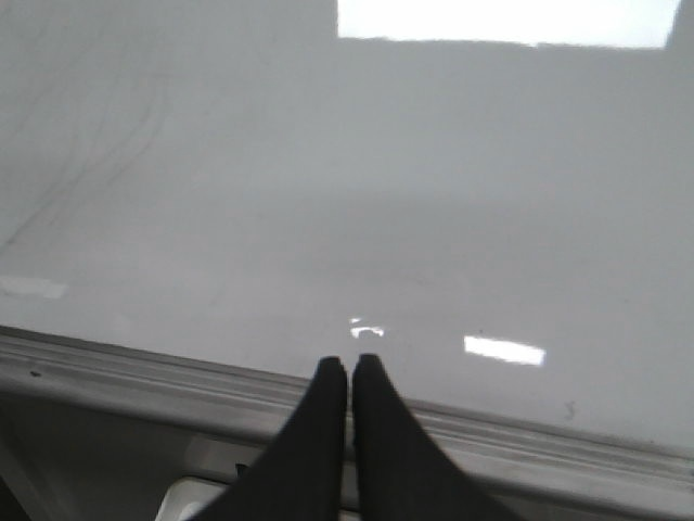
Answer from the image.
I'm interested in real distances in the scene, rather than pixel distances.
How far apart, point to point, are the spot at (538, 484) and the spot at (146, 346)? Just about 123 mm.
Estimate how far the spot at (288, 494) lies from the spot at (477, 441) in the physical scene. Roughly 98 mm in a straight line.
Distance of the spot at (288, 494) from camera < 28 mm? No.
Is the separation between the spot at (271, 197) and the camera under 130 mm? No.
